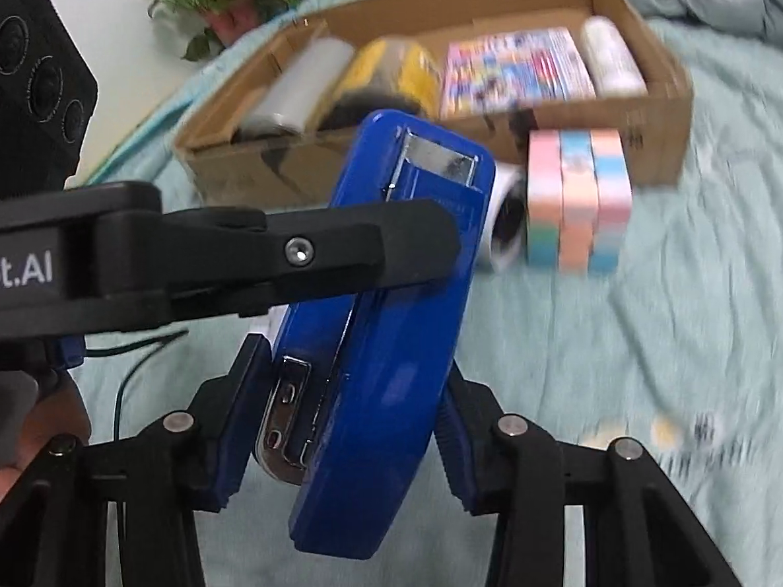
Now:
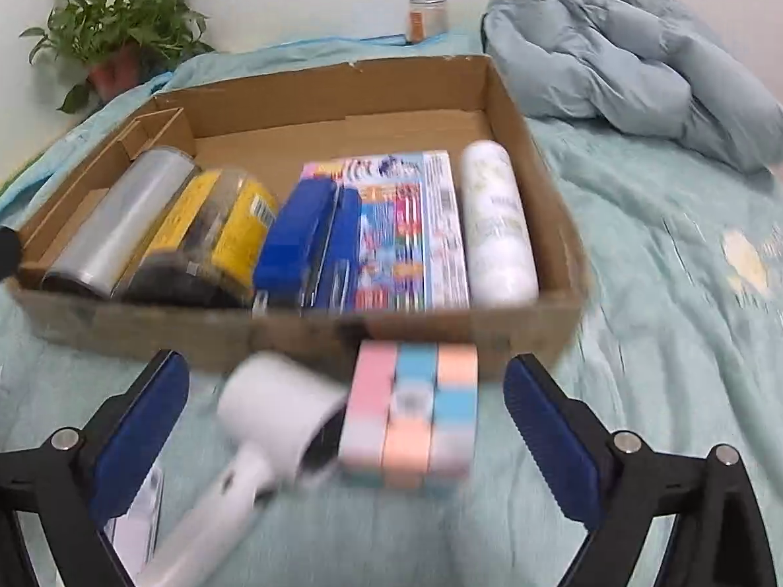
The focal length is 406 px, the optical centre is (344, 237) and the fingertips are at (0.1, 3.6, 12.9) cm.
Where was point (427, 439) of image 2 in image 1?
[595, 186]
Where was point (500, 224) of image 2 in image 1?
[619, 67]
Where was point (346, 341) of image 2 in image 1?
[517, 131]
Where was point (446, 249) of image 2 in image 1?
[580, 86]
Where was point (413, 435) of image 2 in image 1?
[583, 184]
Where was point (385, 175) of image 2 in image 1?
[519, 46]
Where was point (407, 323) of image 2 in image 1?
[563, 111]
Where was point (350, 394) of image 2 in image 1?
[528, 163]
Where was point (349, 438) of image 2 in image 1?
[534, 189]
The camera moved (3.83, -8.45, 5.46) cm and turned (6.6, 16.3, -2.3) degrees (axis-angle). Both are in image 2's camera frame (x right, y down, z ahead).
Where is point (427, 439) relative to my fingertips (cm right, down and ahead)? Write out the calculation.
In image 1: (595, 186)
Lens distortion: too large to triangulate
Depth by eye ≈ 15.2 cm
Right of the camera ≈ 3.5 cm
Down from the camera ≈ 8.4 cm
Offset = (right, down, depth) - fingertips = (3.5, 8.4, 15.2) - (0.1, 3.6, 12.9) = (3.4, 4.8, 2.3) cm
Between the fingers? no
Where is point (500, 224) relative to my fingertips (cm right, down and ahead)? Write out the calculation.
In image 1: (619, 67)
Lens distortion: too large to triangulate
Depth by eye ≈ 24.6 cm
Right of the camera ≈ 10.0 cm
Down from the camera ≈ -0.8 cm
Offset = (right, down, depth) - fingertips = (10.0, -0.8, 24.6) - (0.1, 3.6, 12.9) = (9.9, -4.4, 11.7) cm
Between the fingers? no
